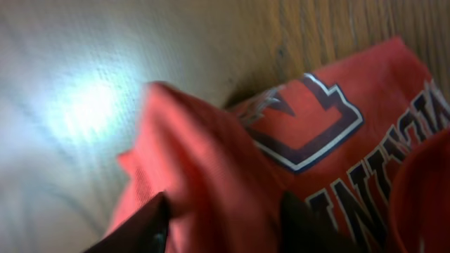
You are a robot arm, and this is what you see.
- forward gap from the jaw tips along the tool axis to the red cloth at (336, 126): 0.041 m
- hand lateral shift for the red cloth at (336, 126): Right by 0.062 m
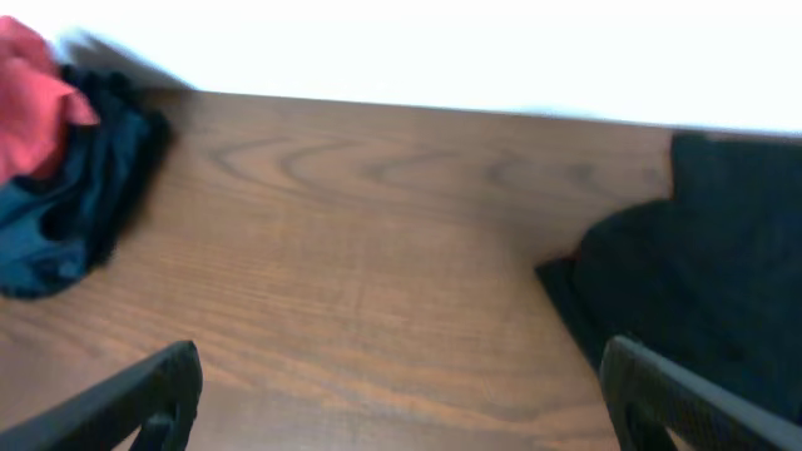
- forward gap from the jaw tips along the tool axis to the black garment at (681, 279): 0.245 m
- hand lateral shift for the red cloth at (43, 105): Left by 0.323 m
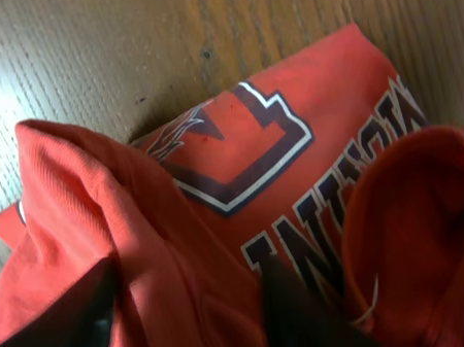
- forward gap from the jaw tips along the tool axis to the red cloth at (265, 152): 0.054 m
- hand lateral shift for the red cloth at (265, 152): Right by 0.032 m
